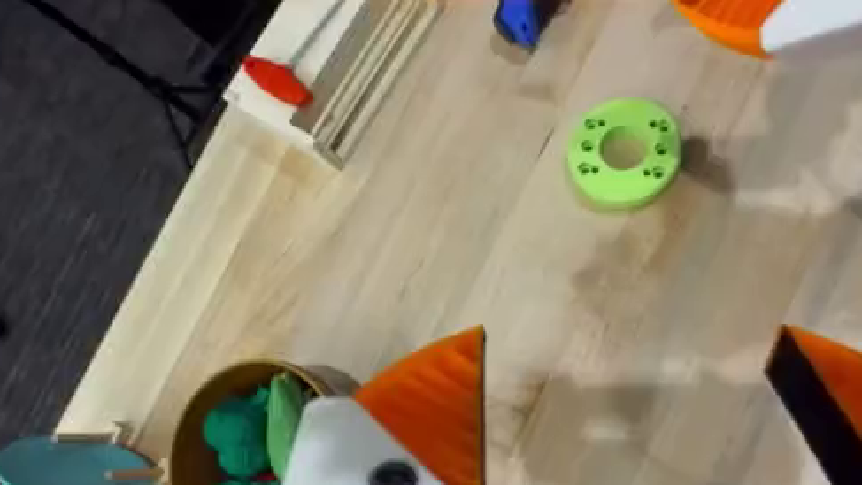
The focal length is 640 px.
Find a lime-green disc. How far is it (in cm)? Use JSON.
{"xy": [618, 184], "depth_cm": 50.3}
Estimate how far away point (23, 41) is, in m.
2.002
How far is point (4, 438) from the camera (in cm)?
176.6
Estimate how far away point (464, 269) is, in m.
0.543
